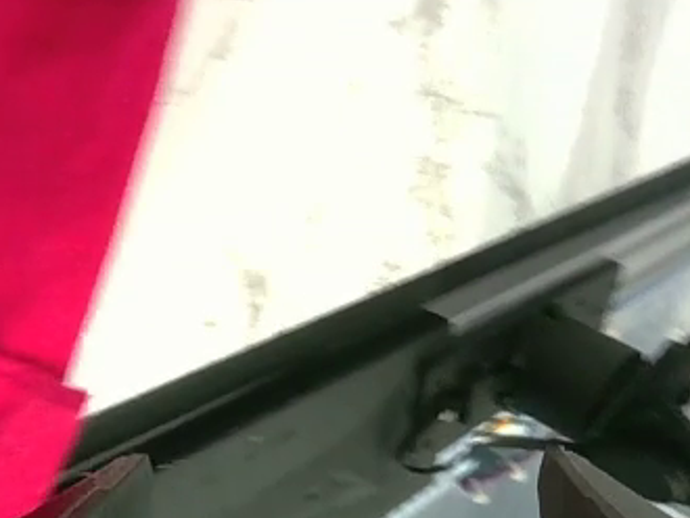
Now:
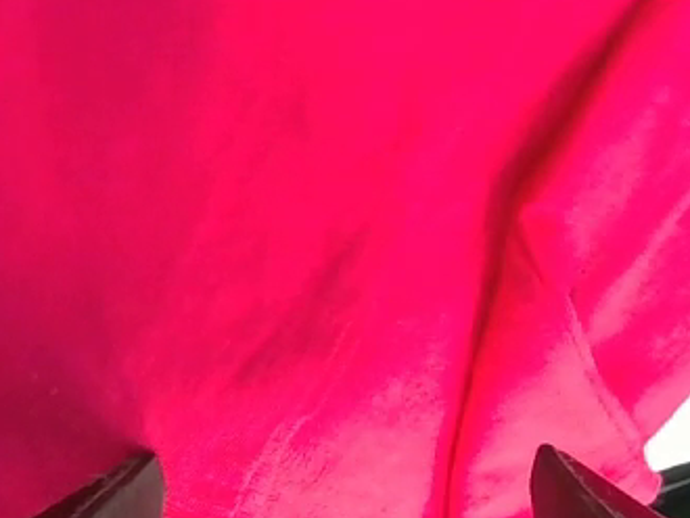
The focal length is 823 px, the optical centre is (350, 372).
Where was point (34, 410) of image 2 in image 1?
out of view
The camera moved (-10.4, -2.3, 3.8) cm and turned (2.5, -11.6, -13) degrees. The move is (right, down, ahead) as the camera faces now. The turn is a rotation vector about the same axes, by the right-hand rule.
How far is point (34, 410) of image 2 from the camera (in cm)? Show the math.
In image 1: out of view, so can't triangulate
Estimated depth: about 13.0 cm
